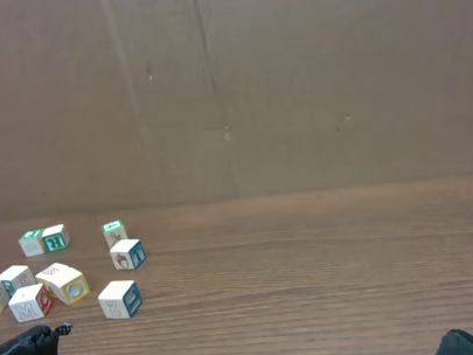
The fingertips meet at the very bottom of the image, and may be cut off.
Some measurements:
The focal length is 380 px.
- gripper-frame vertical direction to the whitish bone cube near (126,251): down
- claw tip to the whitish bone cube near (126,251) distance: 432 mm
